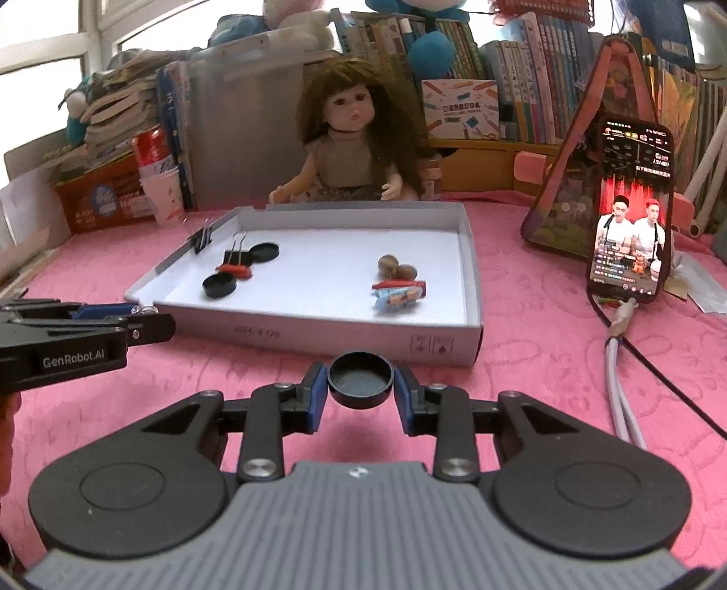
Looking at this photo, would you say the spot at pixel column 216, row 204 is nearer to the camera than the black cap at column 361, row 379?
No.
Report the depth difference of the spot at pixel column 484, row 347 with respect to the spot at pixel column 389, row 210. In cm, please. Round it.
-17 cm.
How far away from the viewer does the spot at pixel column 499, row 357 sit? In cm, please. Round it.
21 cm.
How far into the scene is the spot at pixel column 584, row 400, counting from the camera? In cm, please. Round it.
17 cm.
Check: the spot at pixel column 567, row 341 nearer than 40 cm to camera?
Yes.
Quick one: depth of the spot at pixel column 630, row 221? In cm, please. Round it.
23 cm.
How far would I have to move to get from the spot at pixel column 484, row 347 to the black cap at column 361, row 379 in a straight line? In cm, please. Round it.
12 cm.
